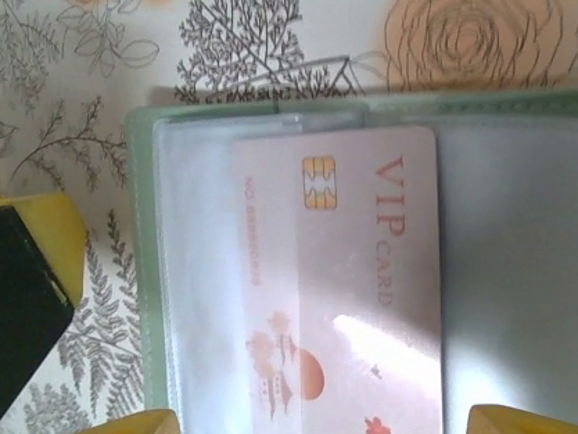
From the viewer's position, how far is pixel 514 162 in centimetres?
9.4

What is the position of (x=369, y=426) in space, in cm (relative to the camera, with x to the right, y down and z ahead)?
(1.8, 4.6, 11.8)

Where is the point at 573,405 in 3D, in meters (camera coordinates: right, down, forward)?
(0.050, 0.033, 0.092)

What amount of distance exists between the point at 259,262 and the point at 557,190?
0.07m

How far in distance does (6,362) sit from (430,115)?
12.3cm

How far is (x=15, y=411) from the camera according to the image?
278 millimetres

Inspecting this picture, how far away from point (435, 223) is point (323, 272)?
0.03 meters

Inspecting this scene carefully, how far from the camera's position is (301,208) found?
0.12 meters

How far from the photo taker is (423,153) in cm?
10.2

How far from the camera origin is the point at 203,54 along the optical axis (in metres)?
0.16

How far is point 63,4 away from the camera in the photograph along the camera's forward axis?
203 millimetres

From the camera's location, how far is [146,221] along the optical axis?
0.574ft

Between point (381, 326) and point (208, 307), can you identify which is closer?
point (381, 326)

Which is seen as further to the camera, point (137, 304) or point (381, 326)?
point (137, 304)

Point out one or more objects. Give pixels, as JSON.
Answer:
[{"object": "clear sleeve", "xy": [535, 282]}]

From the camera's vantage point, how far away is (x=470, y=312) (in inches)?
3.98

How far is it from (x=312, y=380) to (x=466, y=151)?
2.52 inches

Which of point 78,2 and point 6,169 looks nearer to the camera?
point 78,2
